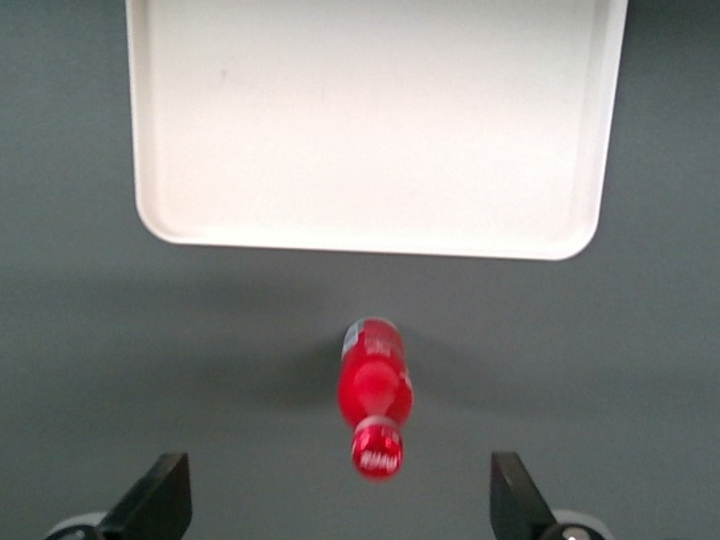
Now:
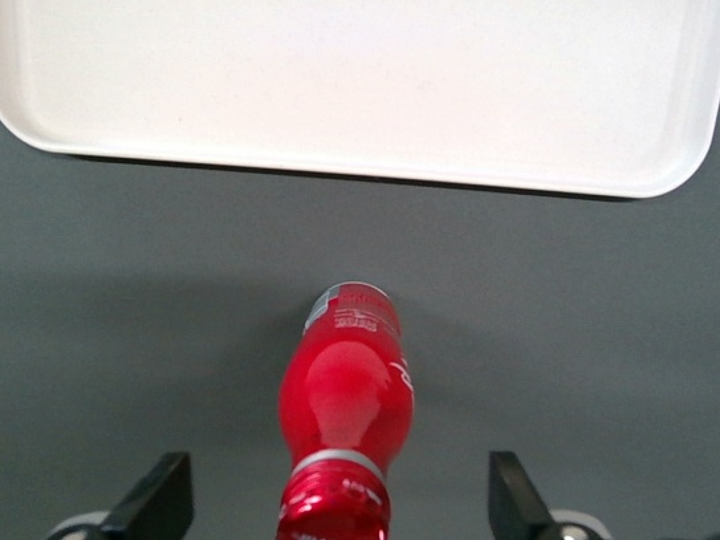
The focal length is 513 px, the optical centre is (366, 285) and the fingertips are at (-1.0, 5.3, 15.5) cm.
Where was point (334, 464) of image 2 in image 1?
[375, 424]
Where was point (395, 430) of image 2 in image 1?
[404, 408]
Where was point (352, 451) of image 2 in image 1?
[382, 416]
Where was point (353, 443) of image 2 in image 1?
[382, 413]
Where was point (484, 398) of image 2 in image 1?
[462, 391]
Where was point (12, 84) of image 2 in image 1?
[152, 202]
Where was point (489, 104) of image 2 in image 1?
[456, 203]
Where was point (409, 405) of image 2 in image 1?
[410, 396]
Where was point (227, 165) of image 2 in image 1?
[288, 248]
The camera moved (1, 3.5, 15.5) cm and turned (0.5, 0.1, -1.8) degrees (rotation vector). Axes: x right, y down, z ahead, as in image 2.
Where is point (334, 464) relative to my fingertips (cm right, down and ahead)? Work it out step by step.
Match in image 1: (375, 424)
Lens distortion: small
Corrected for the turn = (375, 424) rotated by (-0.5, -0.1, 1.8) degrees = (370, 429)
Shift in x = 370 - 334 = 36 px
Pixels from centre = 370 - 366 = 4 px
Depth = (focal length * move right - pixels from centre * move ahead) / shift = (513 * 1 - 4 * 15.5) / 36 = (513 - 62) / 36 = 451 / 36 = 12.5 cm
Right of the camera = (x - centre x) * depth / focal length = (334 - 366) * 12.5 / 513 = -0.8 cm
Down from the camera = (y - centre y) * depth / focal length = (464 - 285) * 12.5 / 513 = 4.4 cm
From the fingertips = (right, down, depth) - fingertips = (-0.8, 4.4, 12.5) - (-1.0, 5.3, 15.5) = (0.2, -0.9, -3.0) cm
Between the fingers? maybe
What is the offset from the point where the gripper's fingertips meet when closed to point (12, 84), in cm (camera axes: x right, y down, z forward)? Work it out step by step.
Match in image 1: (152, 202)
Lens distortion: small
Corrected for the turn = (152, 202) rotated by (-0.5, -0.1, 1.8) degrees = (154, 200)
Shift in x = 154 - 12 = 142 px
Pixels from centre = 154 - 366 = -212 px
Depth = (focal length * move right - pixels from centre * move ahead) / shift = (513 * 1 - (-212) * 15.5) / 142 = (513 - (-3286)) / 142 = 3799 / 142 = 26.8 cm
Right of the camera ~ -18.8 cm
Down from the camera ~ -10.7 cm
From the fingertips = (right, down, depth) - fingertips = (-18.8, -10.7, 26.8) - (-1.0, 5.3, 15.5) = (-17.8, -16.0, 11.3) cm
Between the fingers? no
